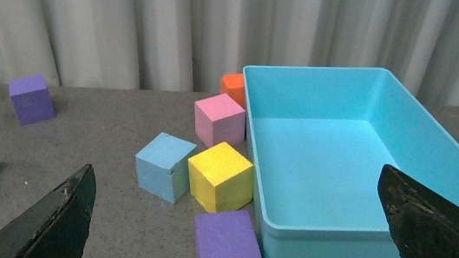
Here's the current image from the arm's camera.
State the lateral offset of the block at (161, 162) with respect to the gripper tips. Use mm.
59 mm left
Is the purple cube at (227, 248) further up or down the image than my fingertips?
down
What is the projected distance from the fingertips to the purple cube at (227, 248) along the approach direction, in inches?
5.3 in
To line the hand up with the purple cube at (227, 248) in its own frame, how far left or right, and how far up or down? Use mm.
16 mm right; 218 mm down
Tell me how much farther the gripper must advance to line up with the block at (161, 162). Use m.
0.260 m
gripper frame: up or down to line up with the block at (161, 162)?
down
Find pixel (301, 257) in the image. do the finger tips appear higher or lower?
higher
